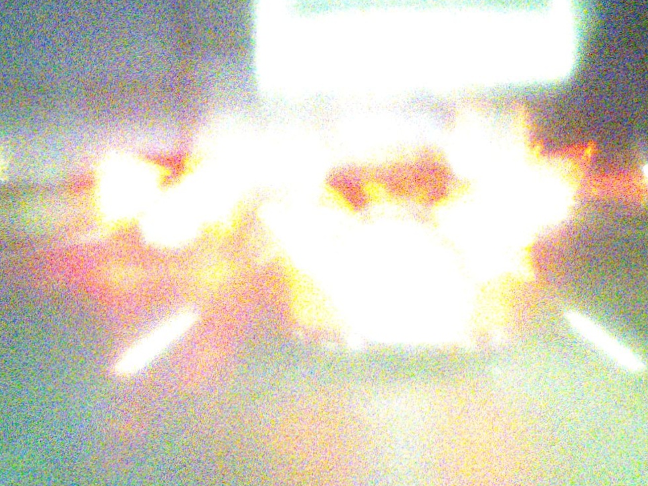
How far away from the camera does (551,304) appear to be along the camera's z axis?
49.3 feet

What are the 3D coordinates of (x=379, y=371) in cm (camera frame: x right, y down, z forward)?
(36, 83, 1499)

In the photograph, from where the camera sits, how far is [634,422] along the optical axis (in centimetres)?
1309

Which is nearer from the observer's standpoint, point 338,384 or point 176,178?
point 338,384

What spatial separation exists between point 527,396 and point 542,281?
783 millimetres

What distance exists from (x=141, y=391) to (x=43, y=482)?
4.05 metres

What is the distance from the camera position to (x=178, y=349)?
61.3 ft

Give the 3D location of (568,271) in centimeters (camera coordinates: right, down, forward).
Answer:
(161, 19, 1509)

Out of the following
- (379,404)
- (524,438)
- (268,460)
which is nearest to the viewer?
(268,460)

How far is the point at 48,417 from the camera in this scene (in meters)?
13.6

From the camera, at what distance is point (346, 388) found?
1488 centimetres

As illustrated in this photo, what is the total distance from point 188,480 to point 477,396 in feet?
13.8

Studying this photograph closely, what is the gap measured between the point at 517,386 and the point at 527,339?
59cm

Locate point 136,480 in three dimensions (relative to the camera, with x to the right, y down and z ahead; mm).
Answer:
(-892, 1123, 10922)

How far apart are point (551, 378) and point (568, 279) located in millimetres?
671

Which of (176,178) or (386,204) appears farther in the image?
(176,178)

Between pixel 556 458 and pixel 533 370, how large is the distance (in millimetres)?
3095

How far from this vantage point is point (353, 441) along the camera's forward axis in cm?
1233

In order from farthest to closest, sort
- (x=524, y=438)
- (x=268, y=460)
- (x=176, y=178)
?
(x=176, y=178)
(x=524, y=438)
(x=268, y=460)

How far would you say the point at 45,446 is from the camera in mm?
12022

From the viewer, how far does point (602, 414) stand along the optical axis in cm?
1303

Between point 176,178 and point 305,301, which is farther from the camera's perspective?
point 176,178

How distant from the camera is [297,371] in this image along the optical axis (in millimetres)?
14957
